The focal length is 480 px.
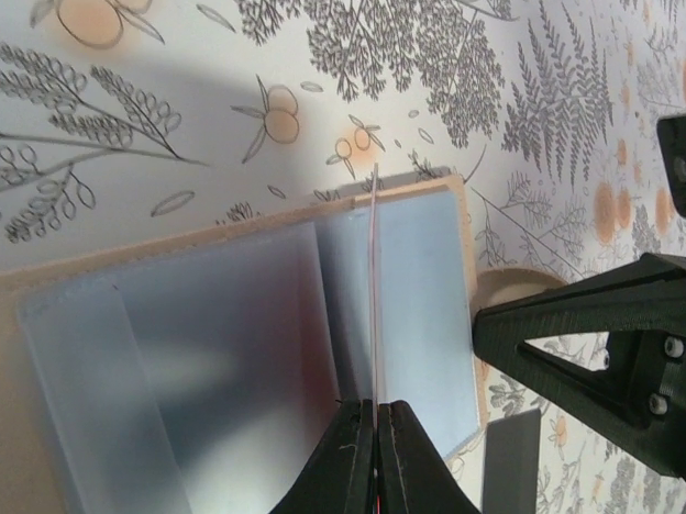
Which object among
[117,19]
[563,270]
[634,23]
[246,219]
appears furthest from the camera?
[634,23]

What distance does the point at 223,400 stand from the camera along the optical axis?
11.0cm

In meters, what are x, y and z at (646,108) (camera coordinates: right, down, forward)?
(0.243, -0.119, 0.364)

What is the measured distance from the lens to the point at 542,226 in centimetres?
23.5

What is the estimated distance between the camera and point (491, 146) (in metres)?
0.20

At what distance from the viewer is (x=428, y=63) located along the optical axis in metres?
0.17

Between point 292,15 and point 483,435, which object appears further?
point 483,435

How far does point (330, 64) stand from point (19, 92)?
79 mm

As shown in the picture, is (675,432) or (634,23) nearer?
(675,432)

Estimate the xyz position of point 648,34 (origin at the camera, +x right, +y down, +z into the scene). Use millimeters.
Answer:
(246, -179, 365)

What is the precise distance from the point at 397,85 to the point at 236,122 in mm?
65

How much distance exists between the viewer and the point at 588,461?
28.2 cm

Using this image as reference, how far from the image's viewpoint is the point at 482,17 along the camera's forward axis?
19.4cm

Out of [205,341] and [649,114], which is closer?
[205,341]

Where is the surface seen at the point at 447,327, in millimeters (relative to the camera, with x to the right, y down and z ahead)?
(38, 26, 171)

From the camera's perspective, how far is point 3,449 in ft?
0.28

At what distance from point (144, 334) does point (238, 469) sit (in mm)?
40

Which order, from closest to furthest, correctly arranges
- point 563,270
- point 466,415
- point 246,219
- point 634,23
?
point 246,219 → point 466,415 → point 563,270 → point 634,23

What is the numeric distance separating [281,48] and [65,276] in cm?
7.7

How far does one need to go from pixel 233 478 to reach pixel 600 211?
0.27 metres

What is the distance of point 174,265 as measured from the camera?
0.10 metres

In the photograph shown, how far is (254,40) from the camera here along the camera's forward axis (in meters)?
0.12

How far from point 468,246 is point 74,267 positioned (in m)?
0.14
